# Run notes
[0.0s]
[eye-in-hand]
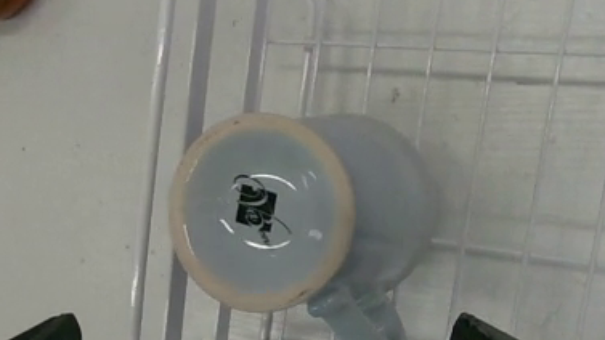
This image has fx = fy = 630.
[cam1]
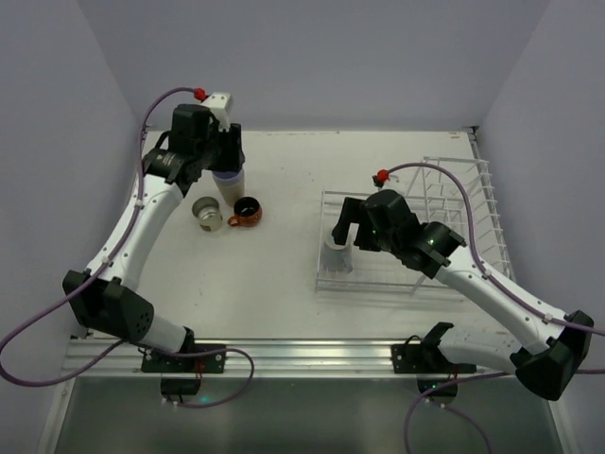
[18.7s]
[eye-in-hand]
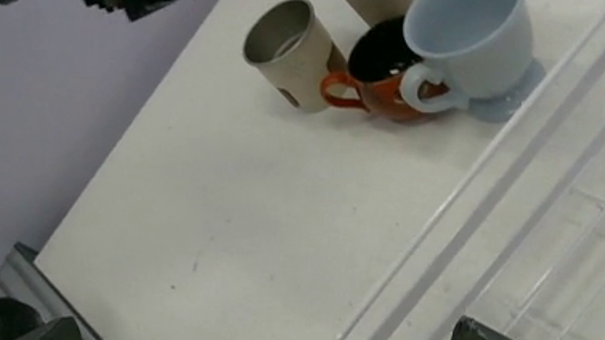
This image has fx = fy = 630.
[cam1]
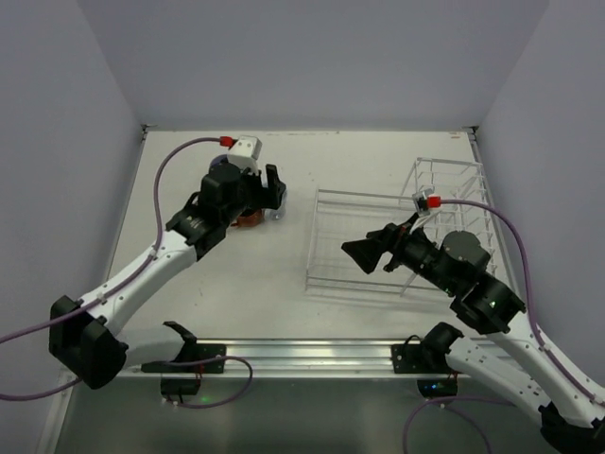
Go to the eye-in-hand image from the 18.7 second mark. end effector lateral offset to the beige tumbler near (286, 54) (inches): 0.7 to the right
